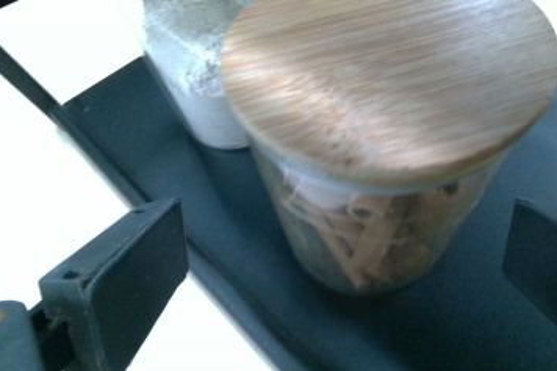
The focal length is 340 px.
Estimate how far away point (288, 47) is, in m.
0.072
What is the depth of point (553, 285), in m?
0.078
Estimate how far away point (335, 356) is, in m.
0.116
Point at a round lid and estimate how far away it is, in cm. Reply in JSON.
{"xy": [387, 90], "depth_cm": 6.2}
